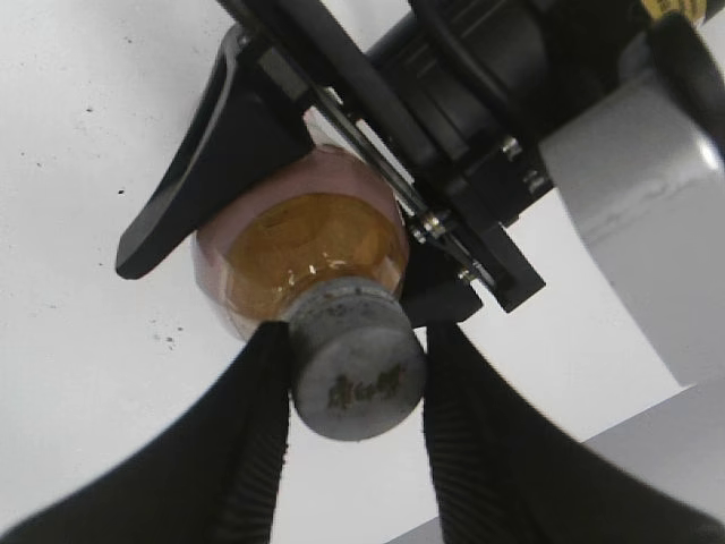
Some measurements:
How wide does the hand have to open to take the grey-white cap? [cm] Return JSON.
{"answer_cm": 2.5}
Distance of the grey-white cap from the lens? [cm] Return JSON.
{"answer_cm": 10.8}
